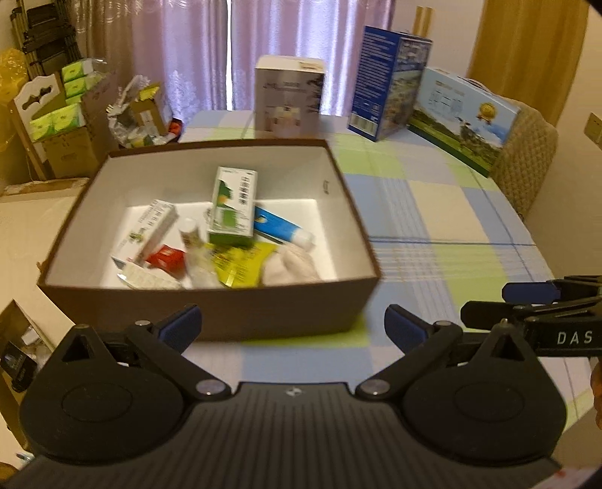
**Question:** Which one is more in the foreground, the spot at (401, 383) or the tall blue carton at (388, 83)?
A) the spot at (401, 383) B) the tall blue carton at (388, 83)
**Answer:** A)

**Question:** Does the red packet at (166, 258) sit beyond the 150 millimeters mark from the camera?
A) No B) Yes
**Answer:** B)

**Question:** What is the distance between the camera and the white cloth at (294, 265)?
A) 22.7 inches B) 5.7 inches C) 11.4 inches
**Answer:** C)

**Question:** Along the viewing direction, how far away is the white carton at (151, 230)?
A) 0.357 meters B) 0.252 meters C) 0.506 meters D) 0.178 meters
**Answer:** A)

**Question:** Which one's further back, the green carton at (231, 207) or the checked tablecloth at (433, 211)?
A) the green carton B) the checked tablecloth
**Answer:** B)

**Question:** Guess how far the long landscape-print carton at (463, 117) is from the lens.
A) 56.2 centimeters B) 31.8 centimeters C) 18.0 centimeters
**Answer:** A)

